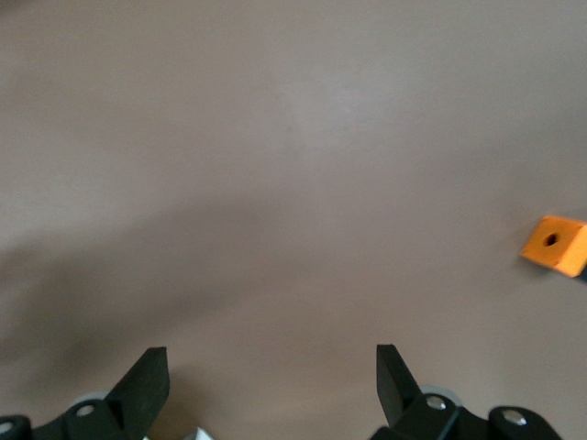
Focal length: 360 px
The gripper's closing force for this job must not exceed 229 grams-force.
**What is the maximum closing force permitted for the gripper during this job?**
229 grams-force

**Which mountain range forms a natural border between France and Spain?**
The Pyrenees form a natural border between France and Spain.

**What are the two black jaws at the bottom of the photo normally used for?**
They are normally used for grasping and holding objects.

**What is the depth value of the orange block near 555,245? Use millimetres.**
508

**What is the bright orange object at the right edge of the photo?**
A block

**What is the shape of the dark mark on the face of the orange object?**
Round

